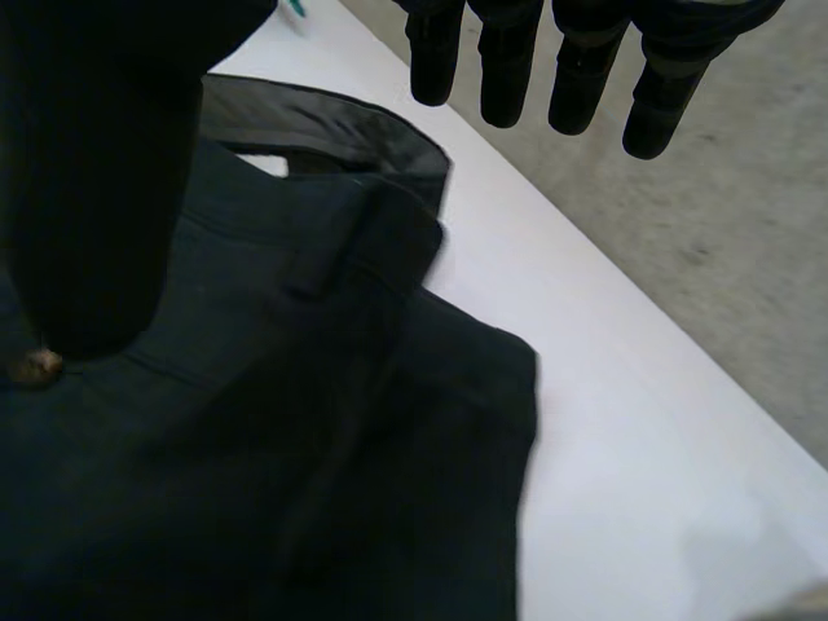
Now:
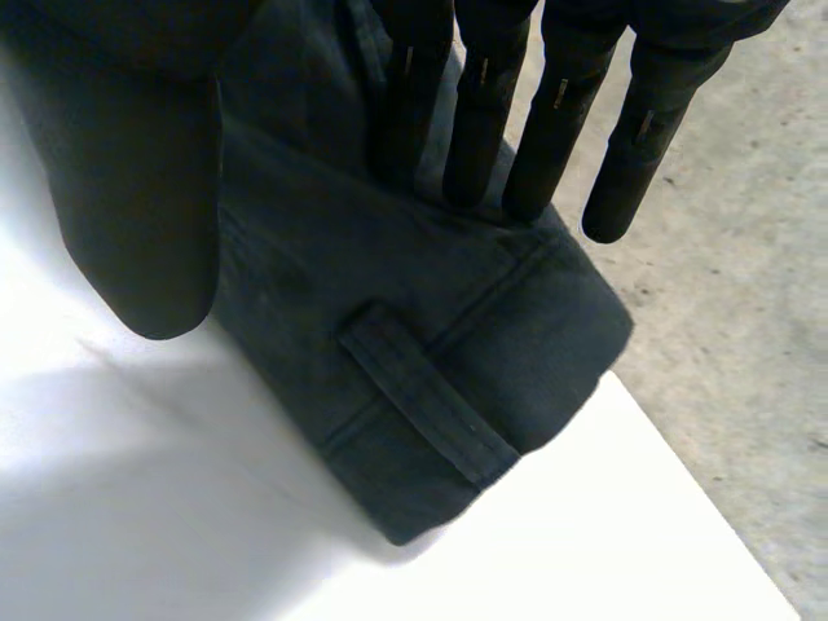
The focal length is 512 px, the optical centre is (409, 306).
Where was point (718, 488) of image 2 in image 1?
[801, 426]
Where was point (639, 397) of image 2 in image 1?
[713, 352]
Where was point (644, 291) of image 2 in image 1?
[702, 251]
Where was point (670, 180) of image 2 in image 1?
[711, 137]
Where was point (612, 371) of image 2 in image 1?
[677, 326]
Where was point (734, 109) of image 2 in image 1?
[769, 55]
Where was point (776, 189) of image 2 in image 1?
[825, 131]
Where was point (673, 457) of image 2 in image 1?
[750, 404]
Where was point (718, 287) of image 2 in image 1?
[776, 237]
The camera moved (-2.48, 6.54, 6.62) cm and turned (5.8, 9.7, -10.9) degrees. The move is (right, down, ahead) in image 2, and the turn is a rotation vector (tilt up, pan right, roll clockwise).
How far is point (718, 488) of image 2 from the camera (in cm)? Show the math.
Match in image 1: (801, 426)
Lens distortion: small
Without the rotation = (801, 426) rotated by (-5.8, -9.7, 10.9) degrees = (658, 527)
Disparity in x = 658 - 718 = -60 px
Pixels from centre = 658 - 409 = 249 px
Depth = (focal length * move right - pixels from centre * move ahead) / disparity = (512 * (-2.48) - 249 * 6.62) / (-60) = (-1269.76 - 1648.38) / (-60) = -2918.14 / (-60) = 48.6 cm
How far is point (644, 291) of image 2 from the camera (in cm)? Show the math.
Match in image 1: (702, 251)
Lens distortion: small
Without the rotation = (702, 251) rotated by (-5.8, -9.7, 10.9) degrees = (596, 349)
Disparity in y = 349 - 291 = 58 px
Pixels from centre = 349 - 306 = 43 px
Depth = (focal length * move down - pixels from centre * move ahead) / disparity = (512 * 6.54 - 43 * 6.62) / 58 = (3348.48 - 284.66) / 58 = 3063.82 / 58 = 52.8 cm
